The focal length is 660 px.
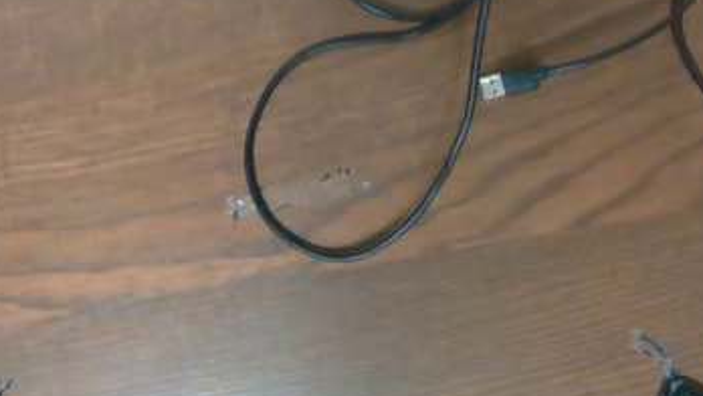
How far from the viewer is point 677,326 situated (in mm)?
358

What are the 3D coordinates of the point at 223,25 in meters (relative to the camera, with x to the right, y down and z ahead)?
(-0.075, -0.101, 0.380)

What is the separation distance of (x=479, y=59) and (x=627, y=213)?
0.116m

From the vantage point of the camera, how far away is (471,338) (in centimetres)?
35.8

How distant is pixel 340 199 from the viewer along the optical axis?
36.7cm

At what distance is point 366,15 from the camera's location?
38.0 centimetres

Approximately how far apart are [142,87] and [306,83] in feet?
0.315

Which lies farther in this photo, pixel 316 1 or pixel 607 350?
pixel 316 1

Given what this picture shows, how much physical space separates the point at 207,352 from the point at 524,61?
0.240m

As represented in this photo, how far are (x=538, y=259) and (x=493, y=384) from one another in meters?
0.071

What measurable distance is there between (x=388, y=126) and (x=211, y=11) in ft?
0.410

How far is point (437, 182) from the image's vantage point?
36.7 centimetres

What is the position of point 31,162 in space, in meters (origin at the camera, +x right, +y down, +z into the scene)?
(-0.188, -0.021, 0.371)

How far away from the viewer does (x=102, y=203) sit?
0.368 m

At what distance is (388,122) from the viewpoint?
37.2cm

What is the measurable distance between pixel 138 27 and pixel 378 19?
142mm

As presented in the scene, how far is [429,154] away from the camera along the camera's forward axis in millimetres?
370

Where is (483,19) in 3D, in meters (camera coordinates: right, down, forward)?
(0.074, -0.101, 0.378)

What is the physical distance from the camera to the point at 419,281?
0.362 metres
